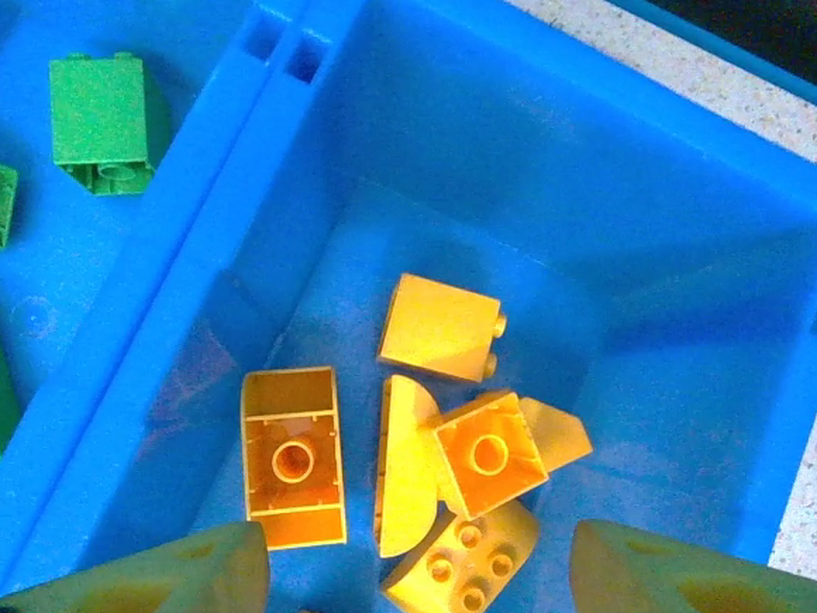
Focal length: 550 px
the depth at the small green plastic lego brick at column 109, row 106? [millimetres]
194
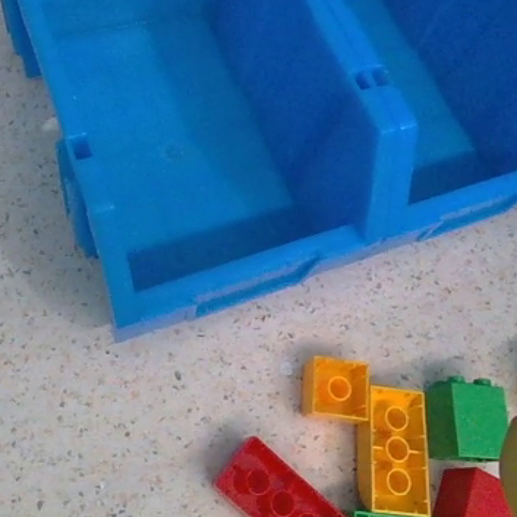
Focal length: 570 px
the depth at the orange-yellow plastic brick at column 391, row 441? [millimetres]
306
